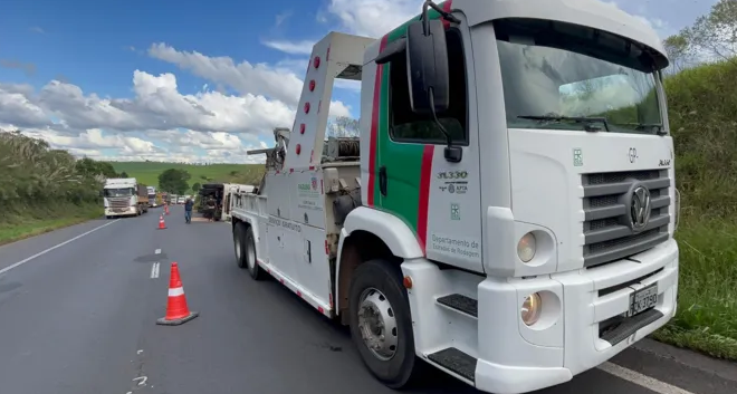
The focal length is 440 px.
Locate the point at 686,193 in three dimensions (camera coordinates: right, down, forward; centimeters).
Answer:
(517, -5, 689)

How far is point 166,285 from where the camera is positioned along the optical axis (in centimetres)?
755

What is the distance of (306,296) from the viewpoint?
15.7 feet

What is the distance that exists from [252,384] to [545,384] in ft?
7.60

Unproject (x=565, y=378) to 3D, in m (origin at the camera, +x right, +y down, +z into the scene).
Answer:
(1.10, 1.01, 2.39)

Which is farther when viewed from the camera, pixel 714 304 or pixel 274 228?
pixel 274 228

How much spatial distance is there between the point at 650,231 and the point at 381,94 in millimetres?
2202

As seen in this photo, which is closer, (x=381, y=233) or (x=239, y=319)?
(x=381, y=233)

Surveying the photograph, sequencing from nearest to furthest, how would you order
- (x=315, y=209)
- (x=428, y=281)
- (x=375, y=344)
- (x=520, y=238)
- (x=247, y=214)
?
(x=520, y=238), (x=428, y=281), (x=375, y=344), (x=315, y=209), (x=247, y=214)

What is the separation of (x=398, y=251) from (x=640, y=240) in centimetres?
166

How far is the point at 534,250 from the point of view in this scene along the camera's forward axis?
95.4 inches

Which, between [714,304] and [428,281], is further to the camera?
[714,304]

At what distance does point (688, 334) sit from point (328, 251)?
3.25 metres

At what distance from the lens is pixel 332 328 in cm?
482

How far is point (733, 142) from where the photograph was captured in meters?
7.07

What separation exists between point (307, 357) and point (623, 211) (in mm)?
2919

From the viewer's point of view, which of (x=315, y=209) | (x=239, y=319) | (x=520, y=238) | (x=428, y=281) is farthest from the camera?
(x=239, y=319)

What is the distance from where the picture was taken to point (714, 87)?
8.11 metres

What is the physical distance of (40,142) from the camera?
253cm

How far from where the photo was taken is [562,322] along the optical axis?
2376 mm

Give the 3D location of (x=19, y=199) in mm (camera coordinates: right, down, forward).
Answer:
(-1583, 10, 2059)

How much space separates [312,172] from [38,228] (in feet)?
79.5

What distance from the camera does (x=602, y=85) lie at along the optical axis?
9.53 feet
